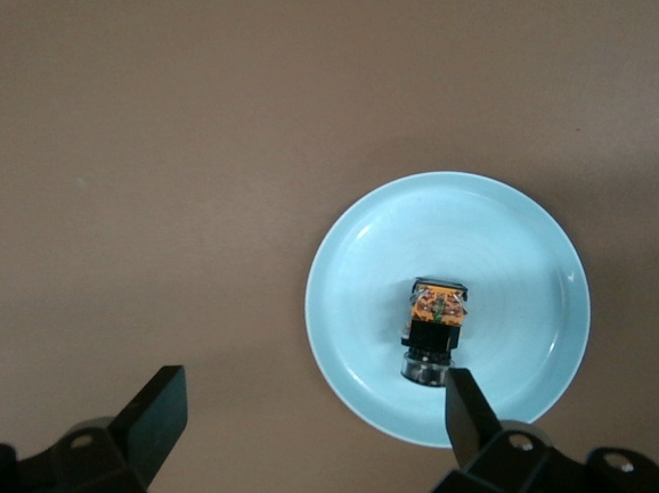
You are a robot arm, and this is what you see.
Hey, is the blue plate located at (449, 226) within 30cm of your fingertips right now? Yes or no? Yes.
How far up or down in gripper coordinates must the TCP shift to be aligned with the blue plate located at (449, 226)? 4.9cm up.
